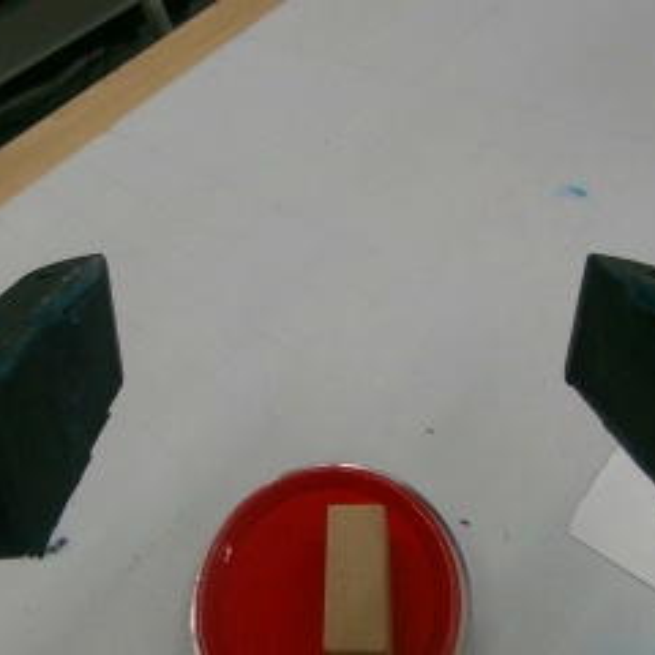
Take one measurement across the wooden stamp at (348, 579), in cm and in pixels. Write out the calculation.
Physical size ≈ 1.5 cm
Endpoints: (326, 579), (388, 579)
Apparent size = 388 − 326 = 62 px
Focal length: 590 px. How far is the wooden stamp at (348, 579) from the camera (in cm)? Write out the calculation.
Distance from the camera = focal length × physical size / apparent size = 590 × 1.5 / 62 = 14.3 cm
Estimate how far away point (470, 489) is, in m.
0.19
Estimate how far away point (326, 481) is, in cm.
18.8
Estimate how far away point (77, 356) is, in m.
0.09
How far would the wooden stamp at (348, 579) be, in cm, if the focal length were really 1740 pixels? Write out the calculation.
Distance from the camera = focal length × physical size / apparent size = 1740 × 1.5 / 62 = 42.1 cm
